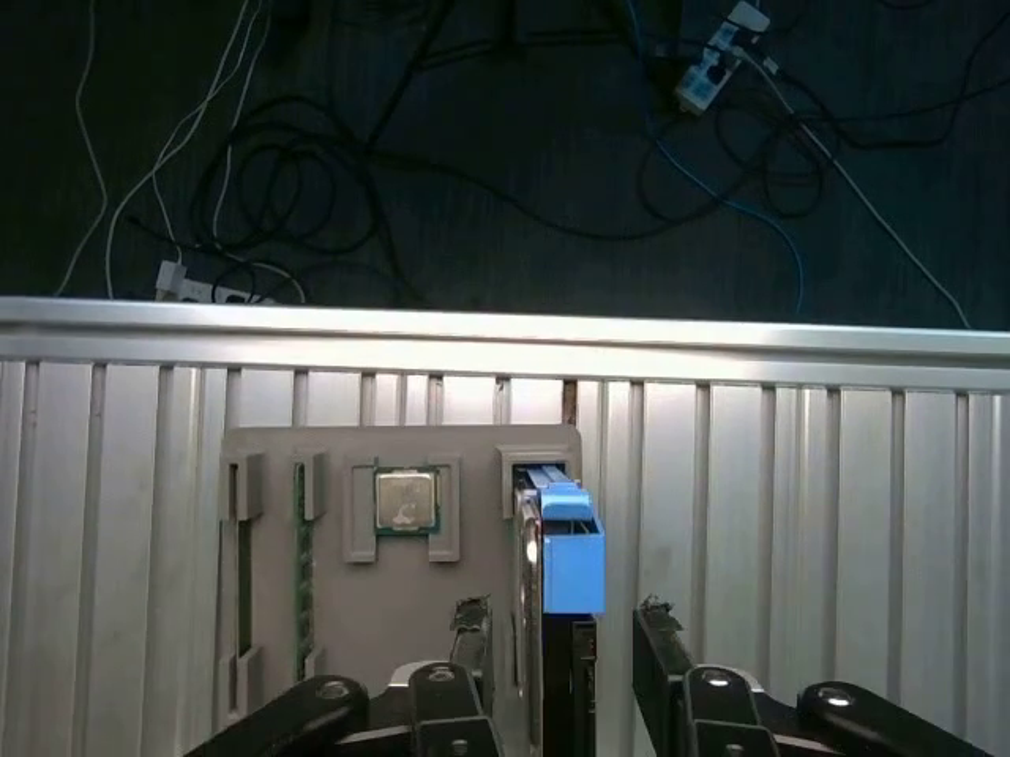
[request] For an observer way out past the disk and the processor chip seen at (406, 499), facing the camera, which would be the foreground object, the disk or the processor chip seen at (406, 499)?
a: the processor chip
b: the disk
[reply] a
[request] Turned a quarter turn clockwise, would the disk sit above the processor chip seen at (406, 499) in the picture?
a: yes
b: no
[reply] b
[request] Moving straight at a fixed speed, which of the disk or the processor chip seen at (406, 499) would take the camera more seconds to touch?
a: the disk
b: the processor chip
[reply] b
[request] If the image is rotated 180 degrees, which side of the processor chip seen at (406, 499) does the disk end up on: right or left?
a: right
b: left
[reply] b
